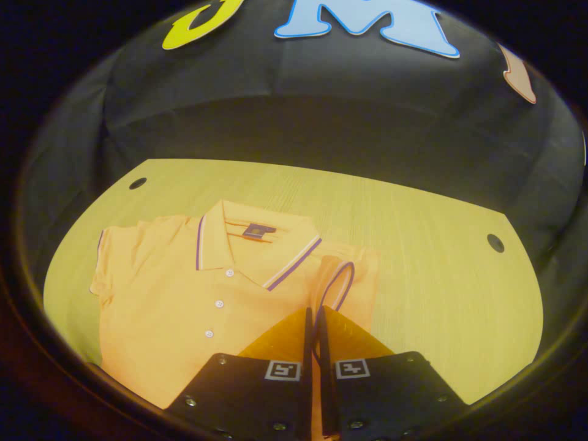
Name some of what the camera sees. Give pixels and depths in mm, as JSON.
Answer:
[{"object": "table", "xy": [441, 269], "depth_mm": 201}, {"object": "shirt", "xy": [190, 294], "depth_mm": 183}]

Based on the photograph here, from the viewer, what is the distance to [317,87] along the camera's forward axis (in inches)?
11.33

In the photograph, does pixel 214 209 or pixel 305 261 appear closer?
pixel 305 261

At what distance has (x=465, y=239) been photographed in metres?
0.237

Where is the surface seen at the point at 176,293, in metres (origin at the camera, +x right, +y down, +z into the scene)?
(-0.138, 0.092, 0.182)

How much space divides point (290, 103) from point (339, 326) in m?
0.400

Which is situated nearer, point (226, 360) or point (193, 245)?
point (226, 360)

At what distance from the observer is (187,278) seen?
7.75 inches

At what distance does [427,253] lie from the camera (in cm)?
22.3

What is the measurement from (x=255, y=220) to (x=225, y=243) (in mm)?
54

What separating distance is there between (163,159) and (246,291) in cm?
52.0

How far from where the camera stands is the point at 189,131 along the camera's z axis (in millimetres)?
397

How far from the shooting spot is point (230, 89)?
316 mm

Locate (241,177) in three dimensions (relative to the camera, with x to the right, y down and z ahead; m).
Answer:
(-0.102, -0.093, 0.364)

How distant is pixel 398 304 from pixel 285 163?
14.47 inches

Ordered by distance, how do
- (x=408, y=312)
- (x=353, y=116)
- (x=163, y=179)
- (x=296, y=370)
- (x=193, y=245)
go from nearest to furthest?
(x=296, y=370)
(x=408, y=312)
(x=193, y=245)
(x=353, y=116)
(x=163, y=179)

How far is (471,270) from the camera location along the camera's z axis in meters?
0.192

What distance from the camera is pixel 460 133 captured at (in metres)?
0.248
